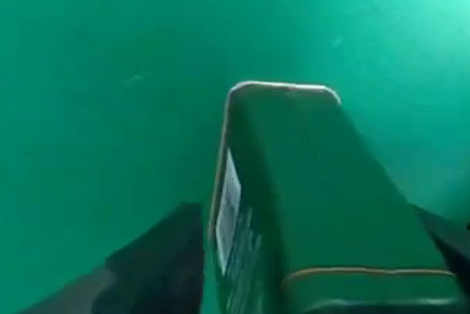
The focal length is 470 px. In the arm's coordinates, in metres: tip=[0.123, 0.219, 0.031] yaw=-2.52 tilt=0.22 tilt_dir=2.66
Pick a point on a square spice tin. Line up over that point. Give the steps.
Square spice tin: at (292, 169)
Going straight down, the gripper lands at: (277, 133)
Offset right in the picture ≈ -0.005 m (measured in the arm's xy plane; from this camera angle, the point appears right of the landing spot)
Offset up in the picture ≈ 0.021 m (measured in the arm's xy plane; from this camera angle, the point appears below the landing spot)
Picture right, in the arm's axes = (cos(yaw), sin(yaw)) = (cos(-2.52), sin(-2.52)) = (-0.813, -0.582)
Picture up, in the arm's axes = (-sin(yaw), cos(yaw)) = (0.582, -0.813)
Move = offset right × picture right + offset up × picture up = -0.005 × (-0.813, -0.582) + 0.021 × (0.582, -0.813) = (0.016, -0.014) m
Goal = tip + move = (0.123, 0.219) + (0.016, -0.014) = (0.139, 0.205) m
Distance to move = √(0.016² + (-0.014)²) = 0.021 m
Lined up already (within 0.02 m)? 0.021 ≥ 0.02, so no
